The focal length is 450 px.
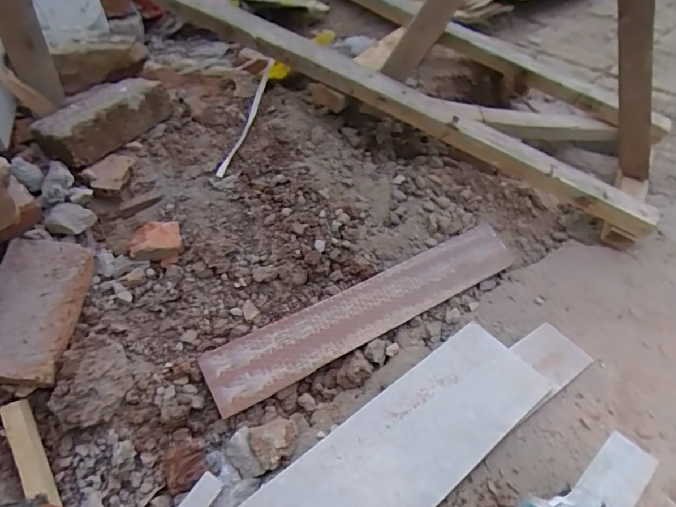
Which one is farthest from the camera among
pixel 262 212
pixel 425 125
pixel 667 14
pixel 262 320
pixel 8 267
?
pixel 667 14

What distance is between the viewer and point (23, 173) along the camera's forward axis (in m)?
0.688

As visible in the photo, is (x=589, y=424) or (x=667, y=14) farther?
(x=667, y=14)

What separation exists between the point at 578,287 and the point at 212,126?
0.757 m

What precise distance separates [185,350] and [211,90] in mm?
630

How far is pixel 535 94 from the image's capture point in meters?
1.282

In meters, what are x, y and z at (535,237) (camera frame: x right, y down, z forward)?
(0.423, -0.033, 0.955)

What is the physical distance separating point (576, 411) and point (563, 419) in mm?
25

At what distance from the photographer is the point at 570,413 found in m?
0.666

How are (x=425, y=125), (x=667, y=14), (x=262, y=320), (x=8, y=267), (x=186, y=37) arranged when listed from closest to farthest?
1. (x=8, y=267)
2. (x=262, y=320)
3. (x=425, y=125)
4. (x=186, y=37)
5. (x=667, y=14)

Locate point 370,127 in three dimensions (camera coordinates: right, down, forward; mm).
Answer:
(74, -289, 1022)

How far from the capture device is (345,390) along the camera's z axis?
707 mm

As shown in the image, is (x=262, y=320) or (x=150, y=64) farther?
(x=150, y=64)

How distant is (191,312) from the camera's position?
0.708m

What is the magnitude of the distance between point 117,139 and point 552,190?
2.641ft

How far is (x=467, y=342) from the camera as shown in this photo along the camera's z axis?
2.399ft

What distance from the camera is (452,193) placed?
3.070ft

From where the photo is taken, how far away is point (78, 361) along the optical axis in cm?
58.8

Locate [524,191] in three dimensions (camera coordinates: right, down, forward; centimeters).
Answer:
(41.1, -13.7, 98.5)

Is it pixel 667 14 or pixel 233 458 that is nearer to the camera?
pixel 233 458

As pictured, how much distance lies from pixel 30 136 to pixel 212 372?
1.662ft

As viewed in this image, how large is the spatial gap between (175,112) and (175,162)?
10.0 cm

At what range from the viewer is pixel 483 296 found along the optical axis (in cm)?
82.7
